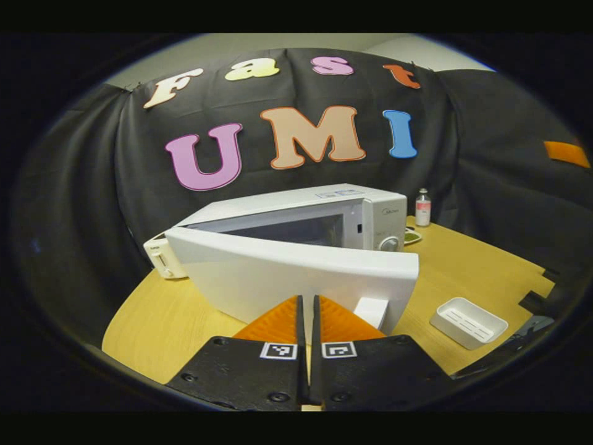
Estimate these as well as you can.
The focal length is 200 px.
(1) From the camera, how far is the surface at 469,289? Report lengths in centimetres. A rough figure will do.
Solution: Close to 27 cm.
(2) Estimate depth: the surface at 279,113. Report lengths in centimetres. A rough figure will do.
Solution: Depth: 59 cm.
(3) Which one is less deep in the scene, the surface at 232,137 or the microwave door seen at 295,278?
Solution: The microwave door seen at 295,278, it seems.
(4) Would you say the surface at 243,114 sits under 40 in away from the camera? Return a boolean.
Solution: true
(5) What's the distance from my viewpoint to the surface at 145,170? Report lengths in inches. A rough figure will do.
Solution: Roughly 23 in from the viewpoint.
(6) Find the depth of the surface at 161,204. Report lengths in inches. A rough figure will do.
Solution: It's roughly 25 in from the lens.
